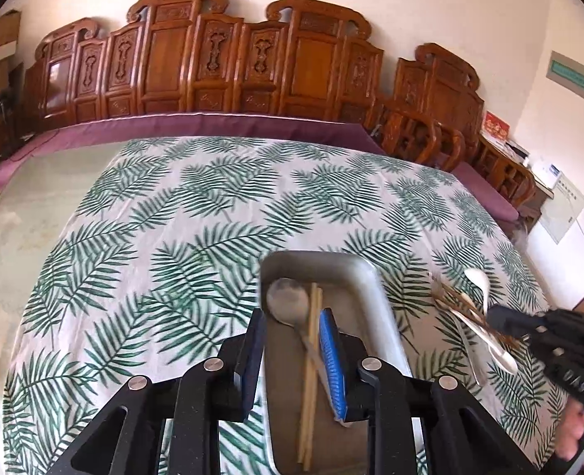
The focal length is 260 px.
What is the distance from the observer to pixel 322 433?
0.174m

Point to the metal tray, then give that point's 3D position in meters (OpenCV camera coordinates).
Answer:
(372,286), at (0.085, 0.050, 0.256)

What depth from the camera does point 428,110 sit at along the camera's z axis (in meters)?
1.187

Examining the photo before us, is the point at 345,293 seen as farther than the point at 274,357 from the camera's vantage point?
Yes

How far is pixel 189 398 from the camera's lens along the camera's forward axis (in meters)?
0.061

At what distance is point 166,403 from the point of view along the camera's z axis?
0.064 meters

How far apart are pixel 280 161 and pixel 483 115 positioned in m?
1.636

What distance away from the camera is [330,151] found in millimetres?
601

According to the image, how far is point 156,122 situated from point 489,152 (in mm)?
1831

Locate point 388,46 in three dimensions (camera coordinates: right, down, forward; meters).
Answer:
(0.512, -1.037, 1.015)

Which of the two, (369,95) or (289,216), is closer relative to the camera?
(289,216)

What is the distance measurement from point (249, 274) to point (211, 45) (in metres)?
1.176

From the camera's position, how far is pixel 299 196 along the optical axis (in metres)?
0.429

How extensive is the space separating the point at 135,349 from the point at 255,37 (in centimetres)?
127.4

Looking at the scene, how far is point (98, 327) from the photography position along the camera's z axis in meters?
0.200

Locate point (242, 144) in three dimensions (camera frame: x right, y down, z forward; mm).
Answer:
(-112, -213, 549)

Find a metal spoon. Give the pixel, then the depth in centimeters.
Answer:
(289, 302), 25.4 centimeters

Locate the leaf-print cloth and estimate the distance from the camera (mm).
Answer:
(169, 240), 309 mm

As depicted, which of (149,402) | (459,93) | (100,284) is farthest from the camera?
(459,93)

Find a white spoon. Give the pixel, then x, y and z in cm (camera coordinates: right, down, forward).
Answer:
[478, 281], at (30.4, 6.7, 33.0)

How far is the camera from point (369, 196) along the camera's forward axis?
1.565 ft
